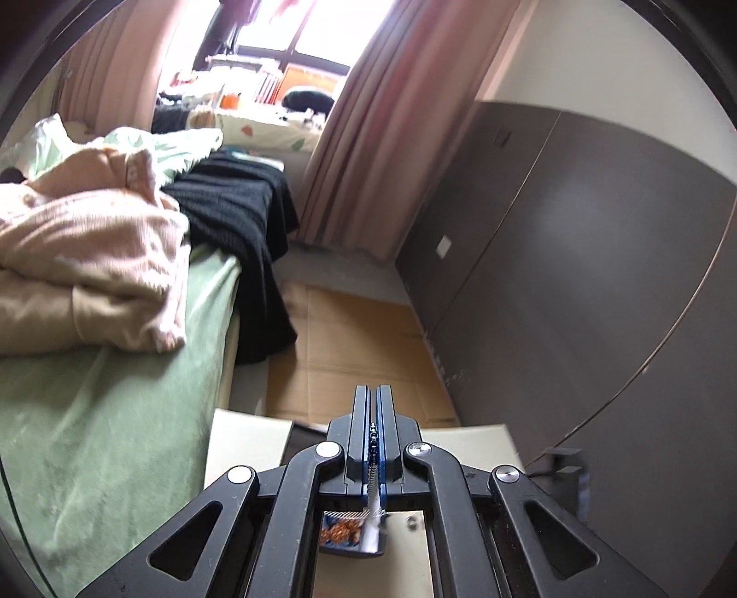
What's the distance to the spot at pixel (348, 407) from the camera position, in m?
0.882 metres
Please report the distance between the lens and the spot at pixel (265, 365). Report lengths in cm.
88.0 centimetres
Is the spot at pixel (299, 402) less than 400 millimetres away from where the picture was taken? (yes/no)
no
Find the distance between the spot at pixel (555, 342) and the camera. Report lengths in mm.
688 millimetres
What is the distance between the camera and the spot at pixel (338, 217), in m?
1.466 metres
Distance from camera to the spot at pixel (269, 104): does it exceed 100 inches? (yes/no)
no
